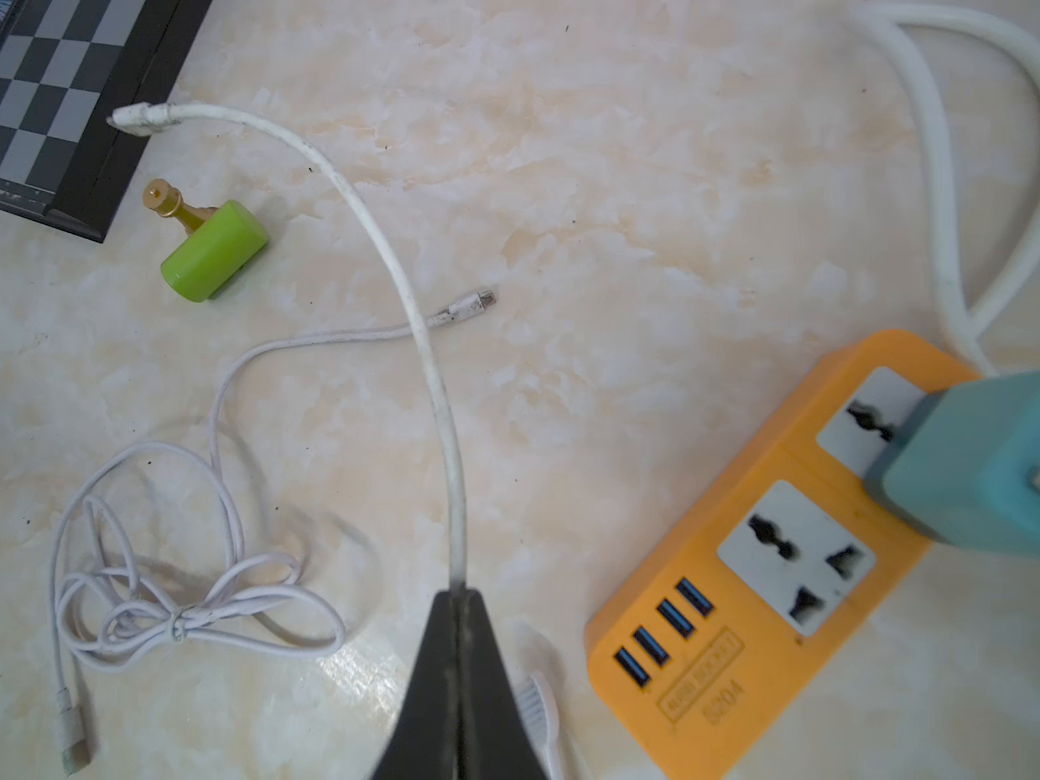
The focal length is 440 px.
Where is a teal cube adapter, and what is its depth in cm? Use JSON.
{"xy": [958, 469], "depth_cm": 11.4}
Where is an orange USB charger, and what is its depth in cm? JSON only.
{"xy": [784, 556], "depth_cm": 14.4}
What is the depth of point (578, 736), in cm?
17.5
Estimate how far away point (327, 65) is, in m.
0.293
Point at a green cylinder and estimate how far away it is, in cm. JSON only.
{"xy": [230, 236], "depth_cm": 25.2}
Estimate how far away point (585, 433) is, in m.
0.199
